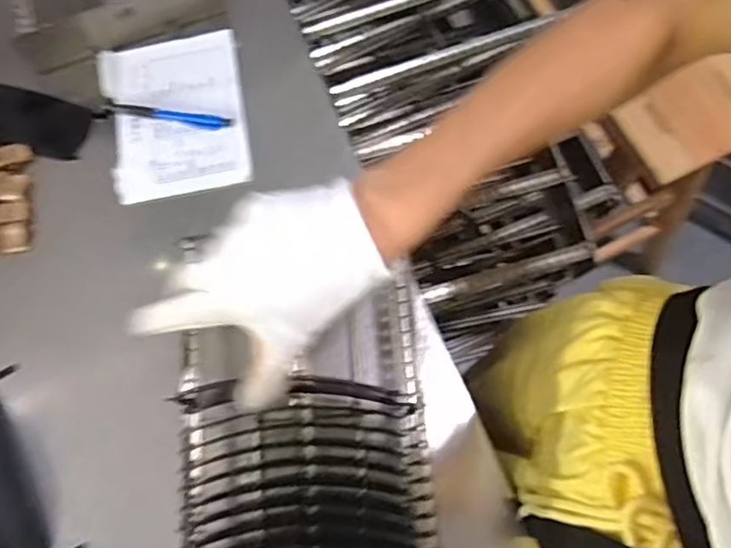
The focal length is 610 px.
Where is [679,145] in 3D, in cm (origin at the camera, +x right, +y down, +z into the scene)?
(39.3, -16.2, 77.6)

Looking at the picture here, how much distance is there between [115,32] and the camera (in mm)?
610

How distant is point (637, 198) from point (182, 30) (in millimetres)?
821

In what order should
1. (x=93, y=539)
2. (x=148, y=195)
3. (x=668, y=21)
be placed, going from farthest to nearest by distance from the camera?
(x=148, y=195) > (x=93, y=539) > (x=668, y=21)

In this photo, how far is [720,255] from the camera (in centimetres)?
143.4

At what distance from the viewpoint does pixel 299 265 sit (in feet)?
1.09

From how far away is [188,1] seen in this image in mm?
605

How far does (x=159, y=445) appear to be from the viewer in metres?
0.54

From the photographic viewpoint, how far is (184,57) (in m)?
0.62

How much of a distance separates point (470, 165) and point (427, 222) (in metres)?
0.04

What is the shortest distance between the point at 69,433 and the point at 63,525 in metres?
0.08

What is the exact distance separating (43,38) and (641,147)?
2.306ft

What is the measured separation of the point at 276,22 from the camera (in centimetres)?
64.9

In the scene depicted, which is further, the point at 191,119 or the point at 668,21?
the point at 191,119

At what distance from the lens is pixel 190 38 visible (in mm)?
624

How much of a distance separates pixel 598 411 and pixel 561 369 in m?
0.06

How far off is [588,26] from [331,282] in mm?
198

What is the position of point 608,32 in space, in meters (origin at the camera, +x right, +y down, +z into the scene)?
(0.130, -0.130, 0.328)

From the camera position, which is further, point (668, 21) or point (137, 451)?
point (137, 451)

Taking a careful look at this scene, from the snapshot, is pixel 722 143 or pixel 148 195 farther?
pixel 722 143

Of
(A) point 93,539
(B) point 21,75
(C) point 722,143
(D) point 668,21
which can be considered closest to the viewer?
(D) point 668,21

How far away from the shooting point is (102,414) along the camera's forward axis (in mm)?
547

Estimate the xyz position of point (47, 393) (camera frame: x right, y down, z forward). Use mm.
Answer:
(-291, 109, 544)
